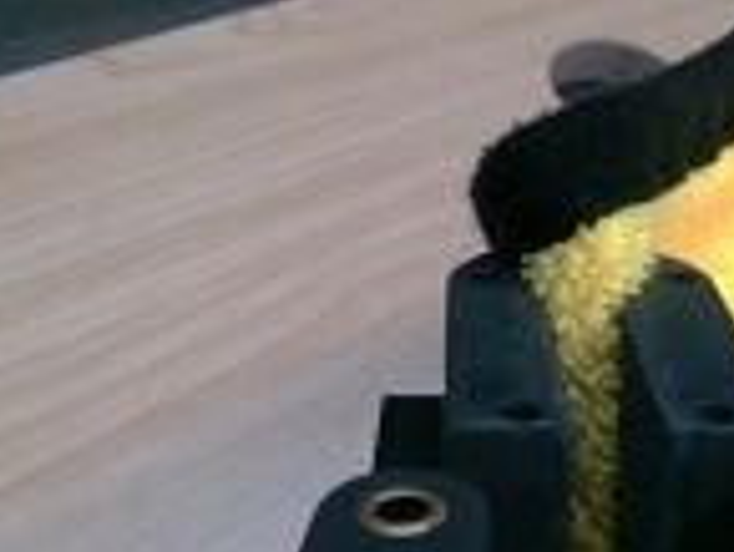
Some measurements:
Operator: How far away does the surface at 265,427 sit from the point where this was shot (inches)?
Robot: 10.2 inches
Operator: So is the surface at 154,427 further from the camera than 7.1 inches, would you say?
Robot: yes
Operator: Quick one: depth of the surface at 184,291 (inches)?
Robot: 11.1 inches
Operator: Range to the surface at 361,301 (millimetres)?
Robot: 287 millimetres
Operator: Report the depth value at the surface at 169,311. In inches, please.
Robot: 10.9 inches
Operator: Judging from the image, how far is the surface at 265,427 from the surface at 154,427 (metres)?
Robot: 0.025 metres
